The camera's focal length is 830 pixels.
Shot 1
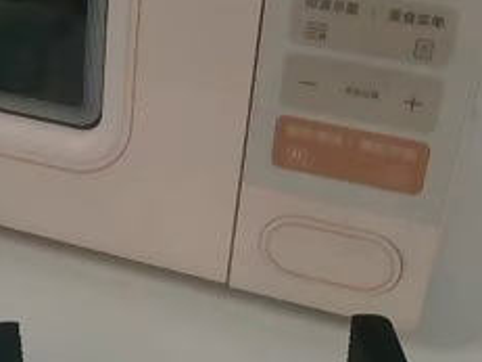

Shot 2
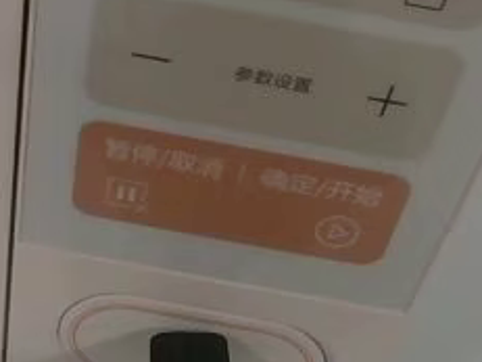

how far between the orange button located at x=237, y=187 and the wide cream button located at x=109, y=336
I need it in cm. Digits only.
5.1
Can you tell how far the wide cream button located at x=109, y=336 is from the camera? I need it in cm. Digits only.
17.5
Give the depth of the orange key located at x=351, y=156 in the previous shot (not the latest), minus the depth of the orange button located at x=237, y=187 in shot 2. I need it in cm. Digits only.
17.0
